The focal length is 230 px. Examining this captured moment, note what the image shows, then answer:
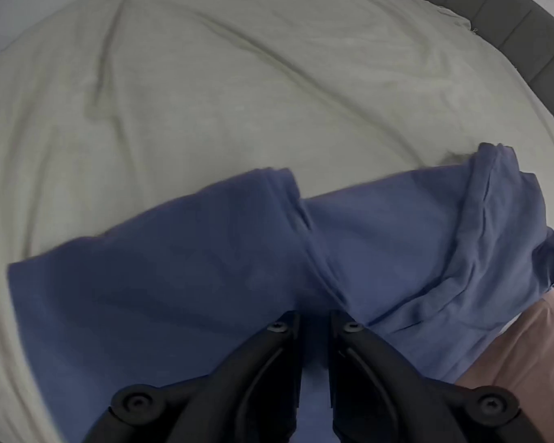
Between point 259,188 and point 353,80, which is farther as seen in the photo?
point 353,80

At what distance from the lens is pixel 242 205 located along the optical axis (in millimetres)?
124

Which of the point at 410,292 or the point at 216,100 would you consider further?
the point at 216,100

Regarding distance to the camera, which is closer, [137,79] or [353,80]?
[137,79]

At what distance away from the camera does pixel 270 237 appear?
4.75 inches

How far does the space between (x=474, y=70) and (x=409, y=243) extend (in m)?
0.48

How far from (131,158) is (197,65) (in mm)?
112

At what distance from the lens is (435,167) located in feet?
0.54

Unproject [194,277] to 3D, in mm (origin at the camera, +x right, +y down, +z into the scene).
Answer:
(-43, 29, 113)

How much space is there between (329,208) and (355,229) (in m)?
0.02

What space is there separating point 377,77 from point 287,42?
11.0 centimetres

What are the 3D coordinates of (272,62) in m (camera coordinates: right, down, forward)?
(-0.010, -0.154, 0.191)

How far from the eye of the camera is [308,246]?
4.87 inches

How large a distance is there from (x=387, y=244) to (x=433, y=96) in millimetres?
229

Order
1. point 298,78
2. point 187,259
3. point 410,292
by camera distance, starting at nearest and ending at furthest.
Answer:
point 187,259 → point 410,292 → point 298,78

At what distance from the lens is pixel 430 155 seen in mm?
179

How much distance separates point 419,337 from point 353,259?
77mm

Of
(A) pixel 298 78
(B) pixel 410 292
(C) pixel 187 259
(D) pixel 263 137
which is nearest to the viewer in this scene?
(C) pixel 187 259

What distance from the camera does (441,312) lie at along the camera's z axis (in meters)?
0.13

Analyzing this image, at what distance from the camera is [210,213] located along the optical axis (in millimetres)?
122

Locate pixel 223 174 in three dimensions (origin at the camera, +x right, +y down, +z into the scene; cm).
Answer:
(-3.4, -3.0, 14.4)

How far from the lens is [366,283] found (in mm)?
129

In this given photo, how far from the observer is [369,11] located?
11.92 inches
